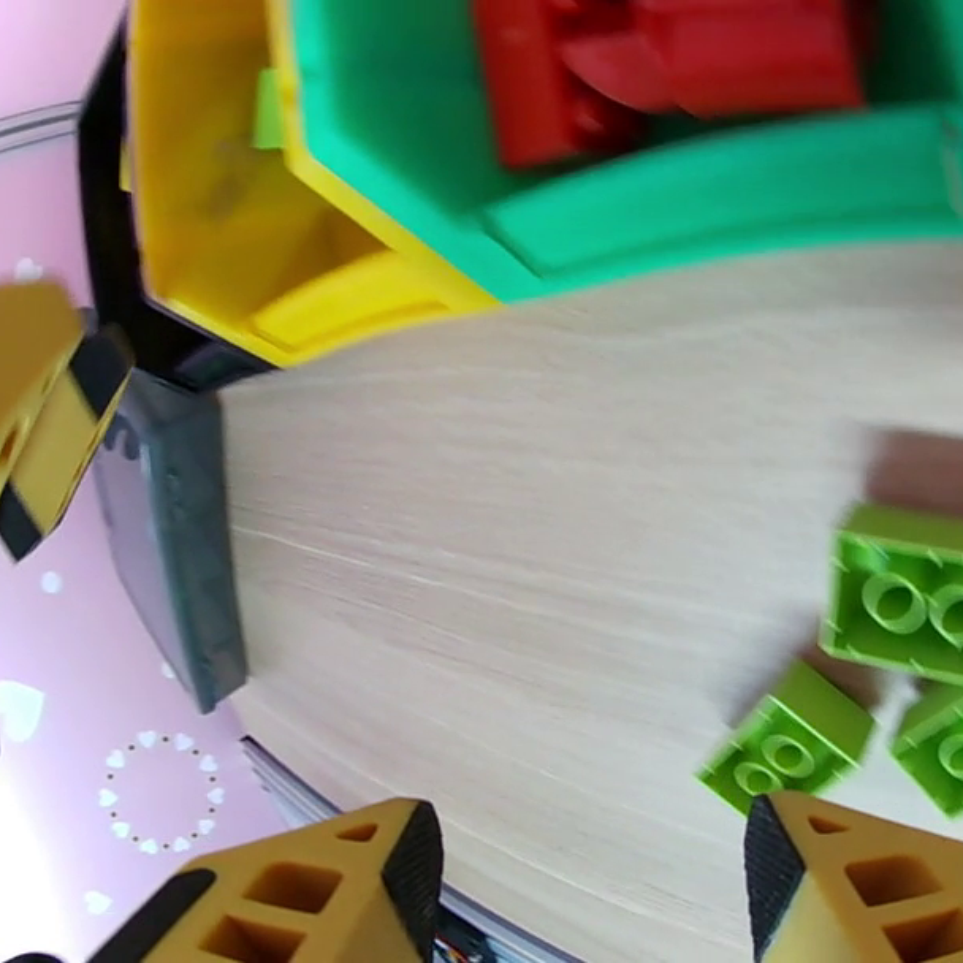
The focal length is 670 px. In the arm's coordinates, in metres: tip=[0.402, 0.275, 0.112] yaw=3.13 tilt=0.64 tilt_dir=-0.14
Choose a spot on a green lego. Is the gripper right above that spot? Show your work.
Green lego: at (806, 734)
Spot straight below the gripper: (824, 562)
Error right in the image ≈ 0.008 m (measured in the arm's xy plane; from this camera angle, the point appears left of the landing spot)
Error up in the image ≈ -0.043 m
Image right, in the arm's axes = (cos(yaw), sin(yaw)) = (cos(3.13), sin(3.13)) = (-1.000, 0.012)
Image up, in the arm's axes = (-sin(yaw), cos(yaw)) = (-0.012, -1.000)
Move = error right × image right + error up × image up = 0.008 × (-1.000, 0.012) + (-0.043) × (-0.012, -1.000) = (-0.007, 0.043) m
Target = tip + move = (0.402, 0.275) + (-0.007, 0.043) = (0.395, 0.318) m
Length of the move = √((-0.007)² + 0.043²) = 0.044 m
Lined up (within 0.02 m)? 0.044 ≥ 0.02, so no
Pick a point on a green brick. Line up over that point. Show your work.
Green brick: at (947, 599)
Spot straight below the gripper: (824, 562)
Error right in the image ≈ 0.035 m
Error up in the image ≈ 0.008 m (measured in the arm's xy plane; from this camera angle, the point appears below the landing spot)
Image right, in the arm's axes = (cos(yaw), sin(yaw)) = (cos(3.13), sin(3.13)) = (-1.000, 0.012)
Image up, in the arm's axes = (-sin(yaw), cos(yaw)) = (-0.012, -1.000)
Move = error right × image right + error up × image up = 0.035 × (-1.000, 0.012) + 0.008 × (-0.012, -1.000) = (-0.035, -0.008) m
Target = tip + move = (0.402, 0.275) + (-0.035, -0.008) = (0.367, 0.267) m
Length of the move = √((-0.035)² + (-0.008)²) = 0.036 m
Lined up before moving (within 0.02 m)? 0.036 ≥ 0.02, so no
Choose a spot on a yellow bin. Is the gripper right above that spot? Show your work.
Yellow bin: at (247, 252)
Spot straight below the gripper: (824, 562)
Error right in the image ≈ -0.191 m
Error up in the image ≈ 0.083 m
Image right, in the arm's axes = (cos(yaw), sin(yaw)) = (cos(3.13), sin(3.13)) = (-1.000, 0.012)
Image up, in the arm's axes = (-sin(yaw), cos(yaw)) = (-0.012, -1.000)
Move = error right × image right + error up × image up = -0.191 × (-1.000, 0.012) + 0.083 × (-0.012, -1.000) = (0.190, -0.085) m
Target = tip + move = (0.402, 0.275) + (0.190, -0.085) = (0.592, 0.190) m
Length of the move = √(0.190² + (-0.085)²) = 0.208 m
Lined up (within 0.02 m)? 0.208 ≥ 0.02, so no
